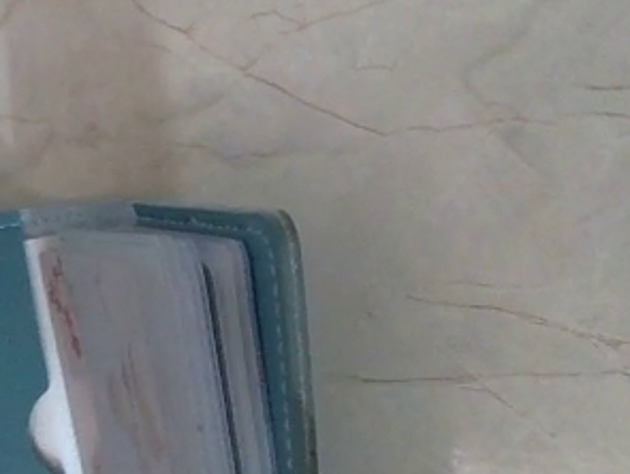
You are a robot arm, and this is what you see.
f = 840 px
Can you see whether the spot at [321, 408] or the spot at [174, 338] is farther from the camera?
A. the spot at [321, 408]
B. the spot at [174, 338]
A.
At what distance from the camera does the spot at [118, 293] appear?
A. 15.6cm
B. 29.1cm
C. 54.1cm
D. 100.7cm
A.
For this image, determine the depth of the spot at [257, 95].
A. 7.7cm
B. 17.0cm
C. 3.5cm
B.
Distance, the spot at [257, 95] to the spot at [48, 265]?
A. 5.8cm
B. 12.4cm
C. 26.8cm
A.
The spot at [48, 265] — depth?
A. 37.7cm
B. 17.8cm
B.
Give me the depth of the spot at [67, 415].
A. 10.1cm
B. 18.0cm
B.
How far into the scene is the spot at [201, 77], counting from the camera?
A. 17.3cm
B. 8.5cm
A.
